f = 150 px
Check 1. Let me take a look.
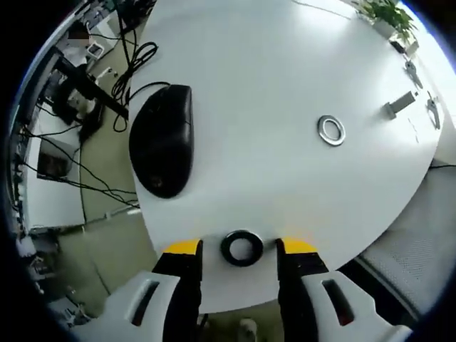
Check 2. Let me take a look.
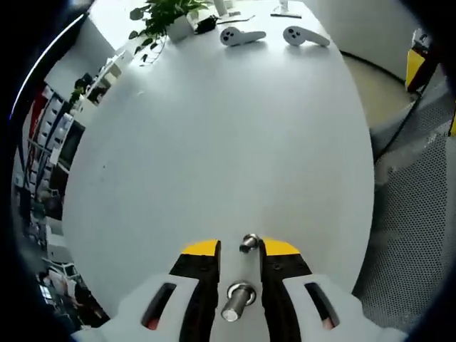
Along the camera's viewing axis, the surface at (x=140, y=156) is 10 inches out.
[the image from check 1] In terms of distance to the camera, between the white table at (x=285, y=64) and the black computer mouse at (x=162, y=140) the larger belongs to the white table.
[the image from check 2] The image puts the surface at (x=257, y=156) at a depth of 8 inches.
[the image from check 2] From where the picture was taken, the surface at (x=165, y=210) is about 8 inches away.
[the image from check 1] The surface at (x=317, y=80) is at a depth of 6 inches.
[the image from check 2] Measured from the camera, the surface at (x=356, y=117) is 7 inches away.
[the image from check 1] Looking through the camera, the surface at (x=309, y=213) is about 5 inches away.
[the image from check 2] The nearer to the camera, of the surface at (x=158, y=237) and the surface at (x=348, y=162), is the surface at (x=348, y=162).
